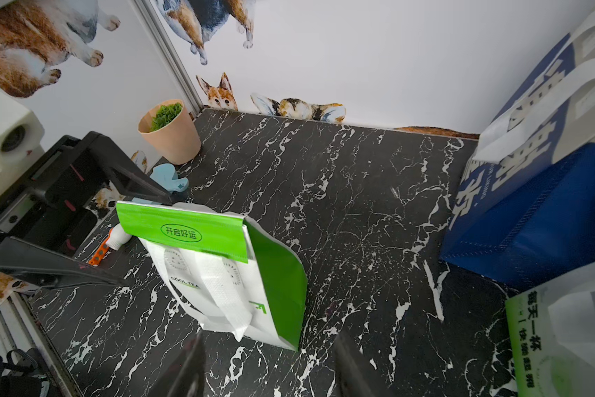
Input: How far does the TCP still need to travel forward to reach the level of the white handle seen at column 486, row 152, in m?
Output: 0.197 m
Input: is the white handle seen at column 486, row 152 more right than the gripper fingers
Output: yes
Input: Should the end effector go left or right so it's aligned with the bag seen at column 236, row 274?
Output: left
Input: What depth would a depth sensor at the camera report for the bag seen at column 236, row 274, in m?
Output: 0.181 m
